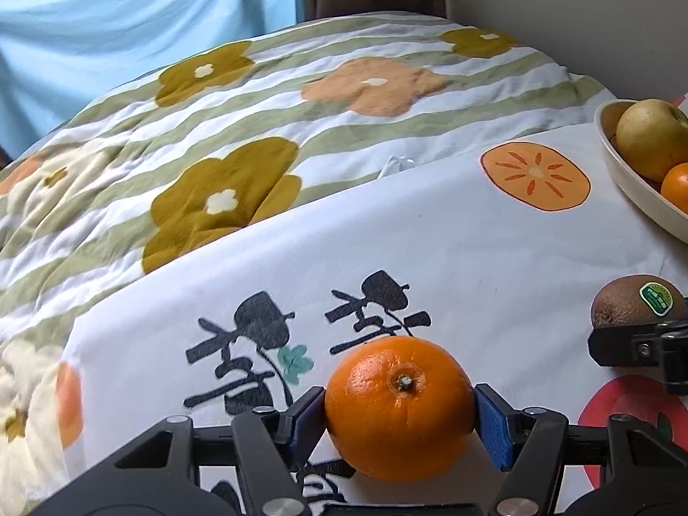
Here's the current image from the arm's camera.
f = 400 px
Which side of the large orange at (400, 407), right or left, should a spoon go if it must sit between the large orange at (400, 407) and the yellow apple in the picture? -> Right
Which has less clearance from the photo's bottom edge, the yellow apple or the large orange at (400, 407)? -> The large orange
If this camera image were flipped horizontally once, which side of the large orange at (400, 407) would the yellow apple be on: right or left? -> Left
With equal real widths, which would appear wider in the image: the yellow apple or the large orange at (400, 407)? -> The large orange
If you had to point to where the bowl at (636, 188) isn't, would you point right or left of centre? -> Left
